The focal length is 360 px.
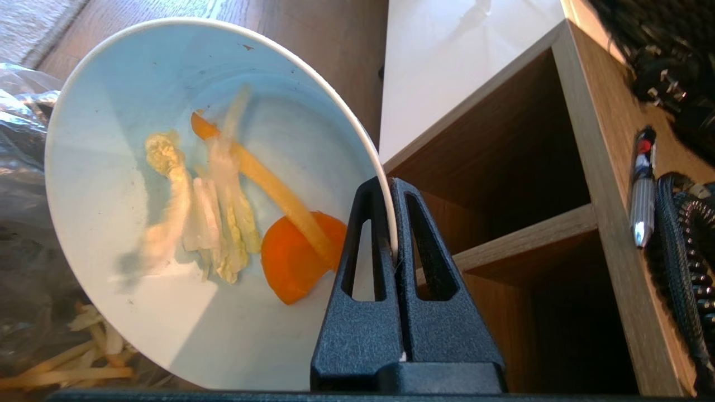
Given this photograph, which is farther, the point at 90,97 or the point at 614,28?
the point at 614,28

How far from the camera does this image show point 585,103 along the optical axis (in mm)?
266

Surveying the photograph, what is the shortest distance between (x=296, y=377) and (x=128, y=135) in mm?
116

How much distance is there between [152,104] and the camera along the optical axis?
136mm

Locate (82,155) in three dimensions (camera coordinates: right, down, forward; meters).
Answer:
(-0.100, -0.018, 0.129)

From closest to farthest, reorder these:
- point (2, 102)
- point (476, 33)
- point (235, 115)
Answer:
point (235, 115), point (2, 102), point (476, 33)

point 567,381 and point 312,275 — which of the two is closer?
point 312,275

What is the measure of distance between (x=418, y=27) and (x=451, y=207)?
0.326 meters

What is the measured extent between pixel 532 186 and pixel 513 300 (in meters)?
0.215

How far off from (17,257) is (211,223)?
151 millimetres

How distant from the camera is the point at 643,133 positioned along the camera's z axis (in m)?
0.268

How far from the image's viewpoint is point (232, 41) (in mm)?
109

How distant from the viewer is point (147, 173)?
0.151 metres

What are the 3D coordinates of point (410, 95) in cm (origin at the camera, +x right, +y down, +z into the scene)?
(8.3, -17.5, 57.8)

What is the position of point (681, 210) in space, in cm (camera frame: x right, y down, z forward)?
(18.8, 0.4, 20.7)

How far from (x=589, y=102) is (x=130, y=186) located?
0.296m

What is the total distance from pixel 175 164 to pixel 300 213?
0.184 ft

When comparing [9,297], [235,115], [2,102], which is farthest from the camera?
[9,297]

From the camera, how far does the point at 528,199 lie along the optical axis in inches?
21.52

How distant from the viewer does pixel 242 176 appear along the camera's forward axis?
0.157 metres

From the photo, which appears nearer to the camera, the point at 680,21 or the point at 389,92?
the point at 680,21

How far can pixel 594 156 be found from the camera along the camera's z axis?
0.826 ft

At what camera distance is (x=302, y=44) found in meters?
0.799
